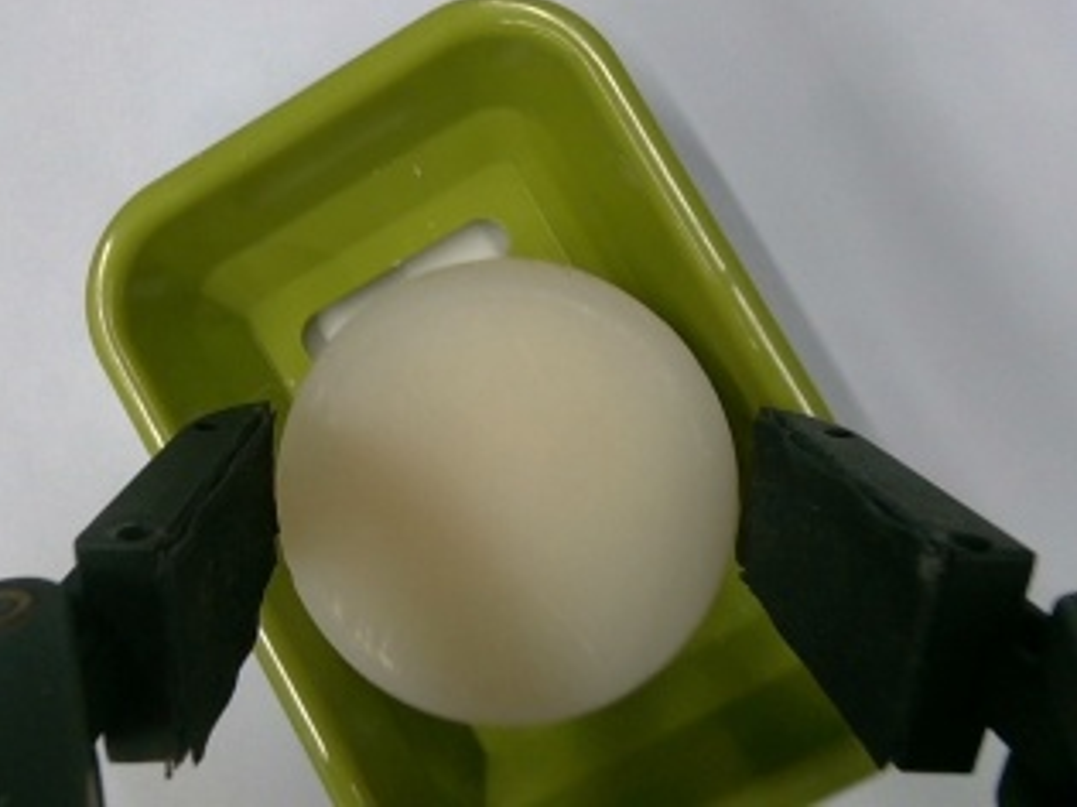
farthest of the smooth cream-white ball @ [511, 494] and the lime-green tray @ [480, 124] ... the lime-green tray
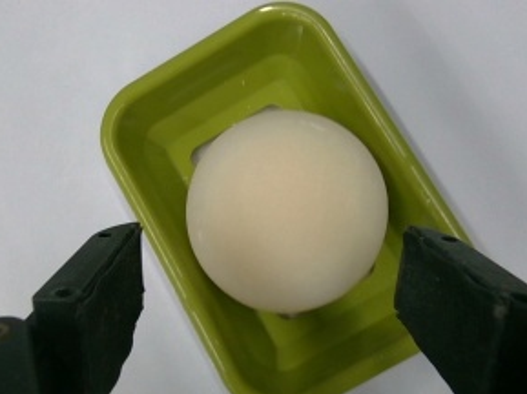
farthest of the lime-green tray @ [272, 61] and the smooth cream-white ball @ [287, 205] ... the lime-green tray
